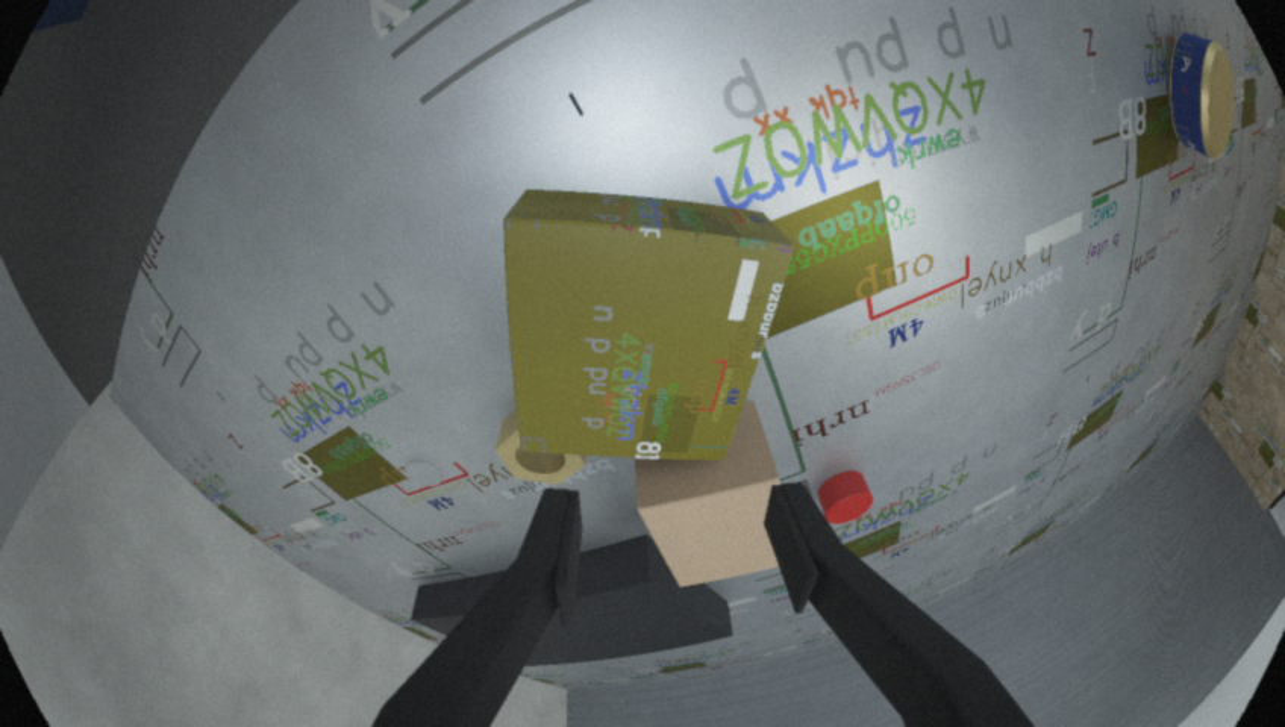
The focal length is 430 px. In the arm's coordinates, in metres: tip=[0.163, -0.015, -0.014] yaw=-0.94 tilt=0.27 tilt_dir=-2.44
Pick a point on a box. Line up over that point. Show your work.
Box: at (637, 321)
Spot straight below the gripper: (656, 347)
Offset right in the image ~ -0.006 m
Offset up in the image ~ 0.011 m
Image right, in the arm's axes = (cos(yaw), sin(yaw)) = (cos(-0.94), sin(-0.94)) = (0.590, -0.808)
Image up, in the arm's axes = (-sin(yaw), cos(yaw)) = (0.808, 0.590)
Move = offset right * image right + offset up * image up = -0.006 * (0.590, -0.808) + 0.011 * (0.808, 0.590) = (0.005, 0.011) m
New position = tip + move = (0.163, -0.015) + (0.005, 0.011) = (0.168, -0.004) m
Length of the move = sqrt(0.005**2 + 0.011**2) = 0.012 m
Lined up before the move (within 0.02 m)? 0.012 < 0.02, so yes
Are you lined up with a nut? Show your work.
Nut: at (531, 461)
Spot straight below the gripper: (656, 347)
Offset right in the image ~ -0.059 m
Offset up in the image ~ -0.084 m
Image right, in the arm's axes = (cos(yaw), sin(yaw)) = (cos(-0.94), sin(-0.94)) = (0.590, -0.808)
Image up, in the arm's axes = (-sin(yaw), cos(yaw)) = (0.808, 0.590)
Move = offset right * image right + offset up * image up = -0.059 * (0.590, -0.808) + (-0.084) * (0.808, 0.590) = (-0.103, -0.002) m
New position = tip + move = (0.163, -0.015) + (-0.103, -0.002) = (0.060, -0.017) m
Length of the move = sqrt((-0.103)**2 + (-0.002)**2) = 0.103 m
Lined up (within 0.02 m)? 0.103 >= 0.02, so no
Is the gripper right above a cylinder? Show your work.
Cylinder: at (844, 497)
Spot straight below the gripper: (656, 347)
Offset right in the image ~ 0.124 m
Offset up in the image ~ -0.127 m
Image right, in the arm's axes = (cos(yaw), sin(yaw)) = (cos(-0.94), sin(-0.94)) = (0.590, -0.808)
Image up, in the arm's axes = (-sin(yaw), cos(yaw)) = (0.808, 0.590)
Move = offset right * image right + offset up * image up = 0.124 * (0.590, -0.808) + (-0.127) * (0.808, 0.590) = (-0.029, -0.175) m
New position = tip + move = (0.163, -0.015) + (-0.029, -0.175) = (0.134, -0.190) m
Length of the move = sqrt((-0.029)**2 + (-0.175)**2) = 0.177 m
Lined up (within 0.02 m)? 0.177 >= 0.02, so no
